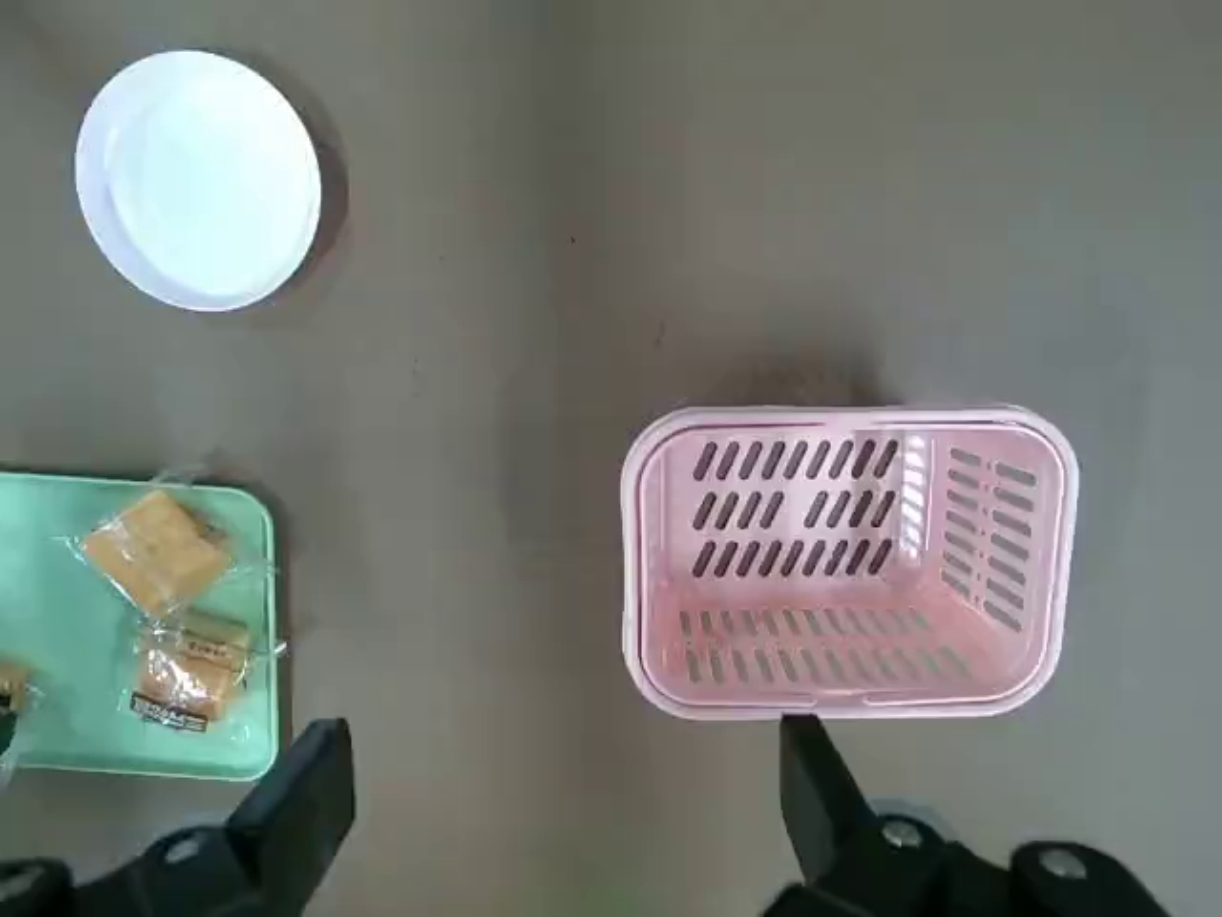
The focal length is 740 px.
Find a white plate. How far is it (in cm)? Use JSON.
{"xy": [197, 163], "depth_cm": 55.7}
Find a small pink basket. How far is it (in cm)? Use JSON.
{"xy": [829, 562], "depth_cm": 61.0}
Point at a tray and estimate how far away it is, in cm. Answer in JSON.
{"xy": [65, 616], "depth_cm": 63.2}
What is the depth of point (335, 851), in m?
0.129
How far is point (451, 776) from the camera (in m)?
0.656
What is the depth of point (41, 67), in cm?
55.0
